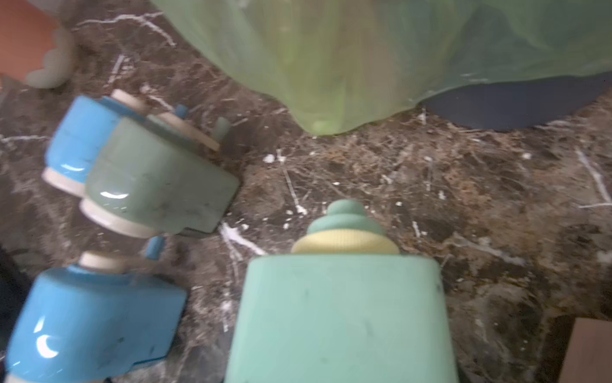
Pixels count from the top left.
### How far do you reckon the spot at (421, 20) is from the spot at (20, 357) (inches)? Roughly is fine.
Approximately 11 inches.

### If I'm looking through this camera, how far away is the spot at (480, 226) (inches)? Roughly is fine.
Approximately 7 inches.

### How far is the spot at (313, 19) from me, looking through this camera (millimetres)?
Approximately 89 millimetres.

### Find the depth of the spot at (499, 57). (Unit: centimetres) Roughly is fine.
Approximately 10 centimetres.

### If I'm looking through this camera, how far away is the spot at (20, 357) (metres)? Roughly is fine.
Approximately 0.19 metres.

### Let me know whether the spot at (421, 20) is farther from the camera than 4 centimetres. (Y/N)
Y.

